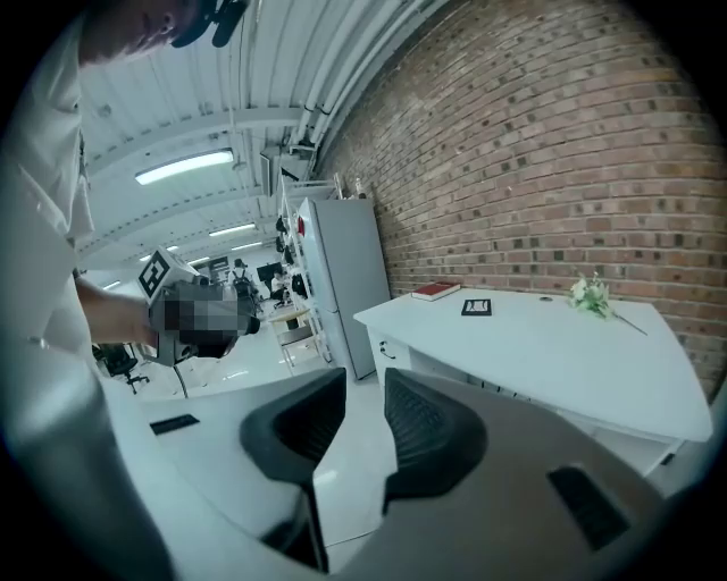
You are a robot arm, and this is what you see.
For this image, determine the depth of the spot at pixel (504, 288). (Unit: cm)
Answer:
72.4 centimetres.
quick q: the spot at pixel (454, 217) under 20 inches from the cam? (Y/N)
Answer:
N.
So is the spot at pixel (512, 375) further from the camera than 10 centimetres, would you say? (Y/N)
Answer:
Y.
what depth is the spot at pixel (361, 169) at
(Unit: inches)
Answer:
56.9 inches.
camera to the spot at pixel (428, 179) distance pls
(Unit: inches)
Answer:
36.3 inches.
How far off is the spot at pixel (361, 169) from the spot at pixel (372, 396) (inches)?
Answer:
77.2 inches.
